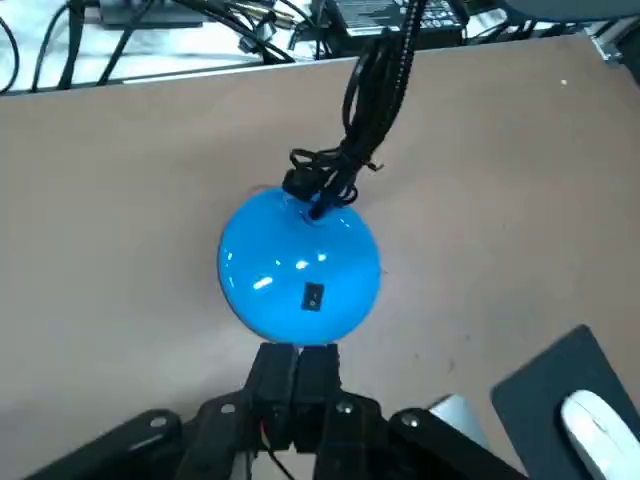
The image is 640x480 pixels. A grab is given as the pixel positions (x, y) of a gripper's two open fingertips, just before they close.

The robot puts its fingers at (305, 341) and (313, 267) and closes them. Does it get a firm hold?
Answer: Yes

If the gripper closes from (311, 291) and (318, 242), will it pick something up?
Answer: No

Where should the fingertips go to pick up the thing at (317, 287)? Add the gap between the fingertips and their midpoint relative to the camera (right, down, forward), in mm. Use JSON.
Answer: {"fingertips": [[283, 299], [328, 305]], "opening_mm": 37, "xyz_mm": [-13, 46, 304]}

